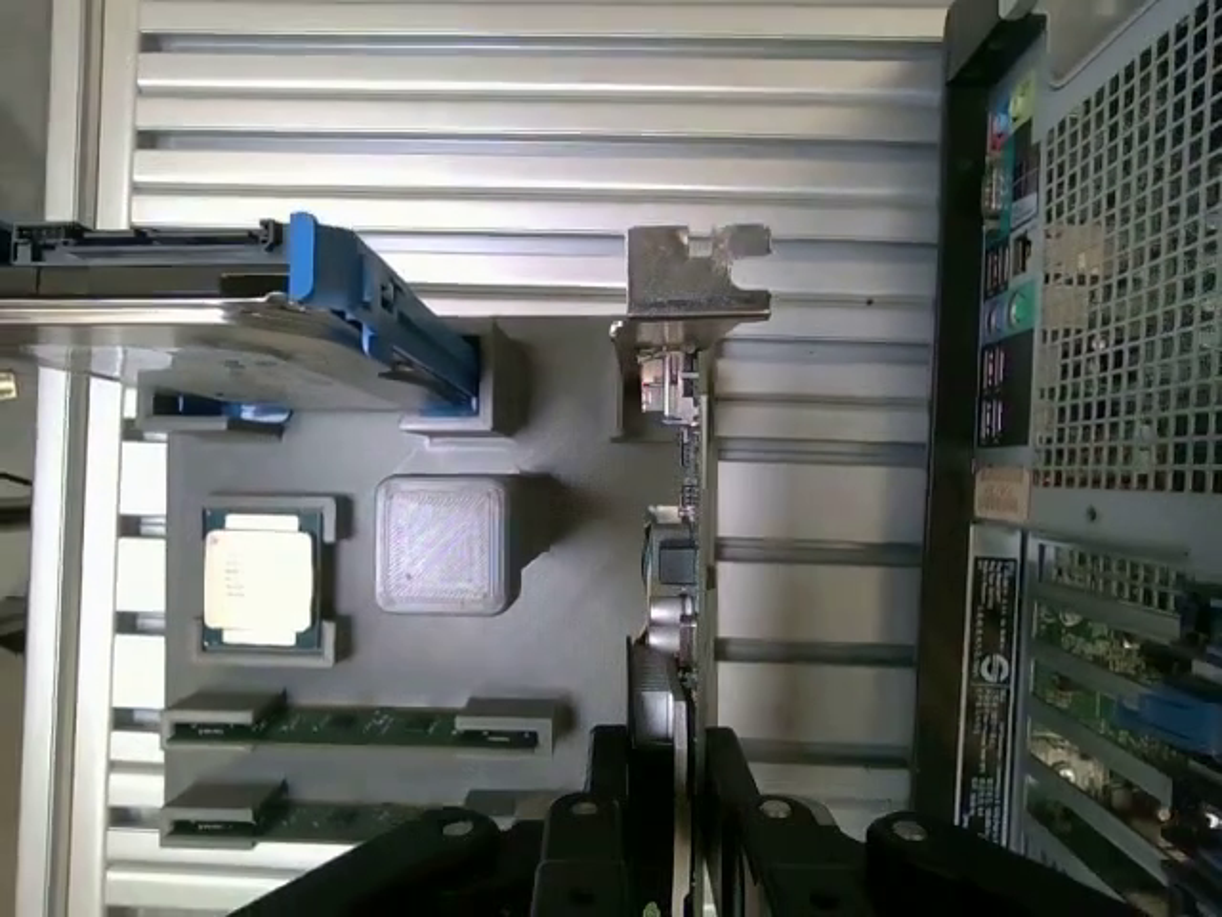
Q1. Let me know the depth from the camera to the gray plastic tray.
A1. around 11.3 inches

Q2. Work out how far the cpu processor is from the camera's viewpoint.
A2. around 10.9 inches

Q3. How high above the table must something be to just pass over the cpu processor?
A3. around 0.9 inches

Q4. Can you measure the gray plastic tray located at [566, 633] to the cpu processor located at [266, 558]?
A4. around 4.5 inches

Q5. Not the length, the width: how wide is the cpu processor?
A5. around 1.8 inches

